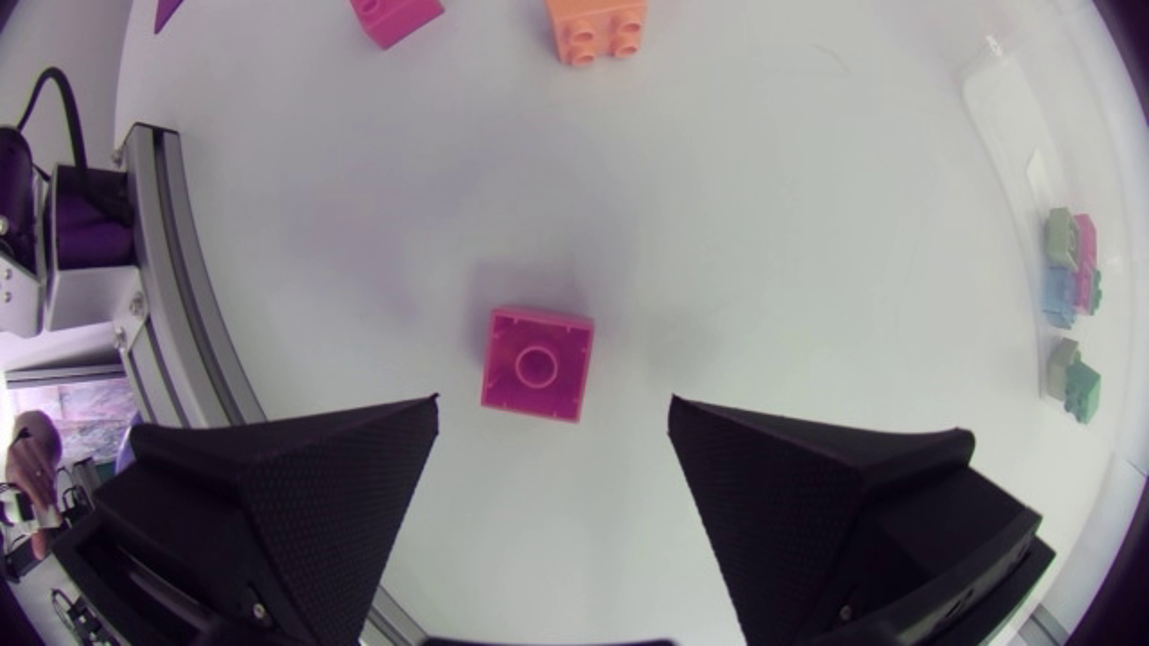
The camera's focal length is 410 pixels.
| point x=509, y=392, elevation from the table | 19 mm |
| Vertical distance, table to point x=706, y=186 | 0 mm |
